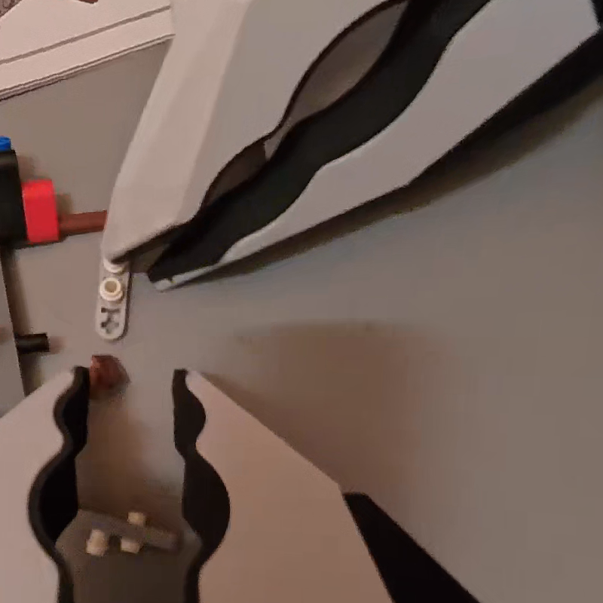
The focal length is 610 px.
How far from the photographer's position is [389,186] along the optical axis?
6.25 inches

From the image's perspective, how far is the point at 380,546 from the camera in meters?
0.09

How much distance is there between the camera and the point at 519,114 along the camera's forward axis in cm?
16.1

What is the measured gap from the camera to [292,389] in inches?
6.54

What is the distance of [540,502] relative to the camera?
174 mm

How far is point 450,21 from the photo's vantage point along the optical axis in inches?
5.54

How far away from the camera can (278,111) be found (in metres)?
0.13

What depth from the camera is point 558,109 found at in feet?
0.70
